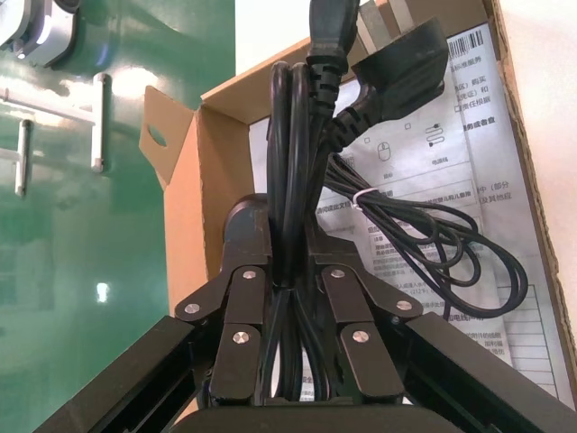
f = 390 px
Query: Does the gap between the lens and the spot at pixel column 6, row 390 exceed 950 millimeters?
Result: yes
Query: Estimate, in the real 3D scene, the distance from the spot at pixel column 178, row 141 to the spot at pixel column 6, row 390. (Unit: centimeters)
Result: Somewhere around 258.5 centimeters.
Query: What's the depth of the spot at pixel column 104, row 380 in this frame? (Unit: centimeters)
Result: The spot at pixel column 104, row 380 sits about 8.3 centimeters away.
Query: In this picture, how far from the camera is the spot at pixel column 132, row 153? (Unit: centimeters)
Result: Roughly 174.9 centimeters from the viewpoint.
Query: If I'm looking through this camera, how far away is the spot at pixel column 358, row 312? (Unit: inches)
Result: The camera is 4.2 inches from the spot at pixel column 358, row 312.
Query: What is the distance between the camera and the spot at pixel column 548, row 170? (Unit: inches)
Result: I'd estimate 7.7 inches.
